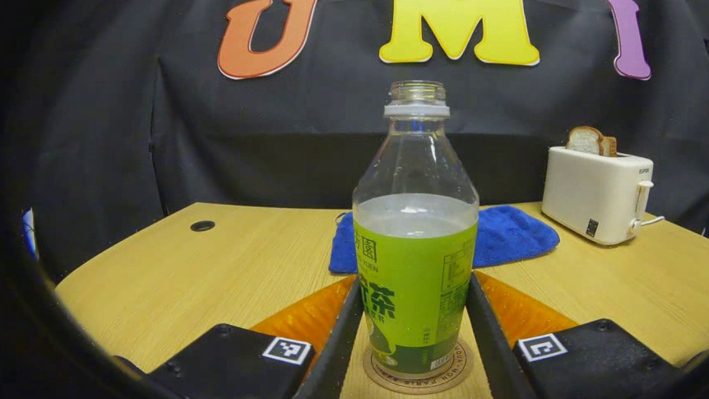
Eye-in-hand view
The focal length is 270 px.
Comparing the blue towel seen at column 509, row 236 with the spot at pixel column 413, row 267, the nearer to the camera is the spot at pixel column 413, row 267.
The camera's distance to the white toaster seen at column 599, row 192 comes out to 25.0 centimetres.
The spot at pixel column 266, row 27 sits 47.6 centimetres from the camera.
